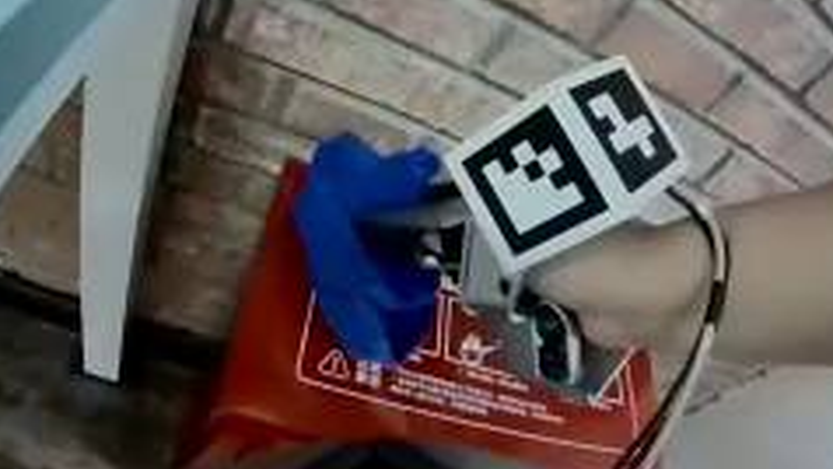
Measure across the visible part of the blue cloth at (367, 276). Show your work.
True size ≈ 14.7 cm
Endpoints: (367, 145), (367, 362)
Size in the image = 362 − 145 = 217 px
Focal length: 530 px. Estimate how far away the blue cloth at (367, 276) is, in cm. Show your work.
Depth = focal length × true size / size in the image = 530 × 14.7 / 217 = 35.9 cm
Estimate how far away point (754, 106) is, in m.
0.383
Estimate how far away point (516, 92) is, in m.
0.392
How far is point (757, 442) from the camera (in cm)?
74.1
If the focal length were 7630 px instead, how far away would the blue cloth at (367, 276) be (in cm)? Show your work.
Depth = focal length × true size / size in the image = 7630 × 14.7 / 217 = 516.9 cm
